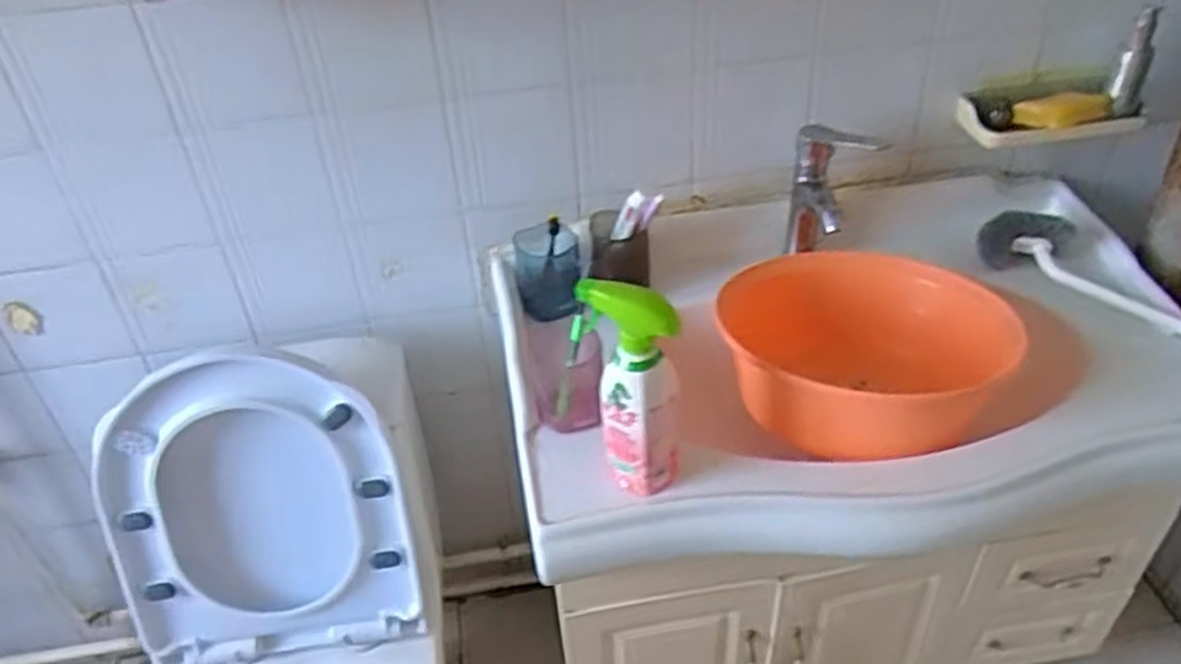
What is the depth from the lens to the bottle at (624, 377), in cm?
84.7
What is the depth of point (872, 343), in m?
0.97
